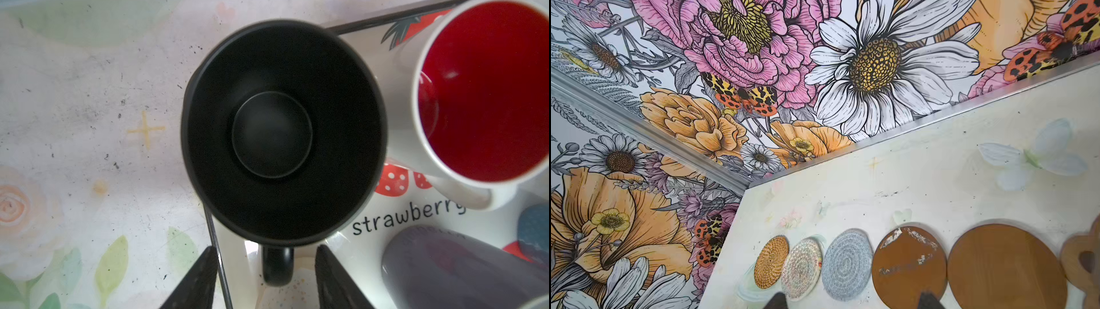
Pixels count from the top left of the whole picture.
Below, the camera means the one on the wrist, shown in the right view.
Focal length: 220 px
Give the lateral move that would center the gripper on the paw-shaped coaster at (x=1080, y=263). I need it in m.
0.226 right
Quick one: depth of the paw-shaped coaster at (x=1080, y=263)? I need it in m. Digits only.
0.214
